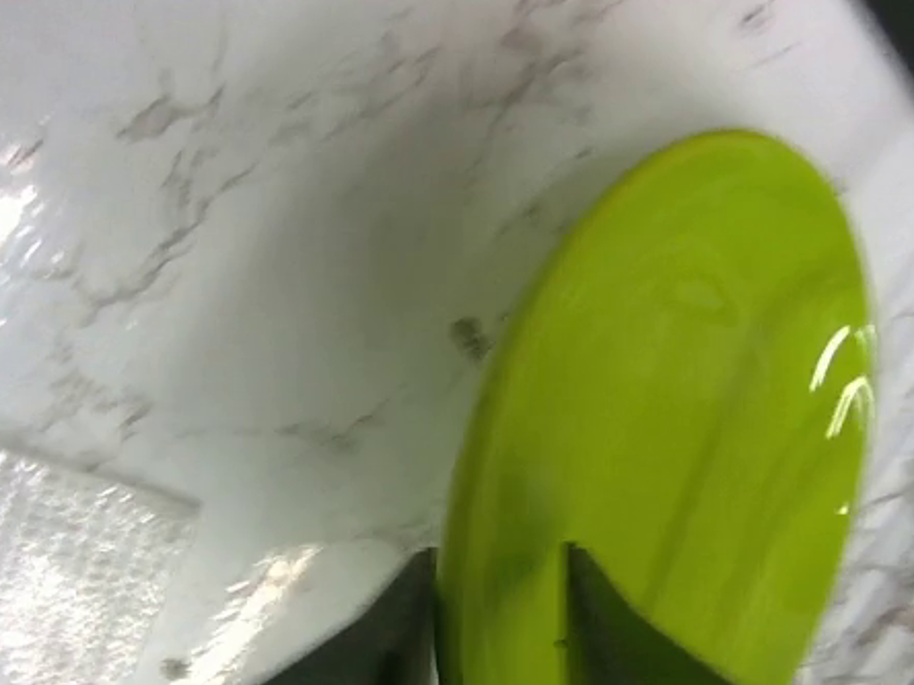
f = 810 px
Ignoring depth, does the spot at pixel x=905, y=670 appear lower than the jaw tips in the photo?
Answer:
Yes.
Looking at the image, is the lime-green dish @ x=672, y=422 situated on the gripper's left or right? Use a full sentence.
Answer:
Aligning the TCP with the lime-green dish requires a shift to the right.
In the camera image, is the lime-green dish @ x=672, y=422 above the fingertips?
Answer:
Yes.
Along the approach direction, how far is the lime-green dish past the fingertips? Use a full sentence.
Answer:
Along where the gripper points, the separation between its tips and the lime-green dish is 1.7 inches.
